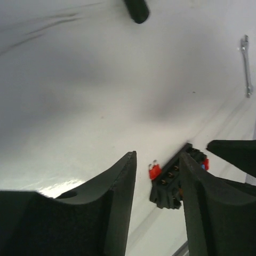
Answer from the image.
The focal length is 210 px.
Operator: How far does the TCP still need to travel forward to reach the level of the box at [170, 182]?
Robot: about 3.6 cm
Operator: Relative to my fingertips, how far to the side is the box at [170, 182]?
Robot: 2.2 cm right
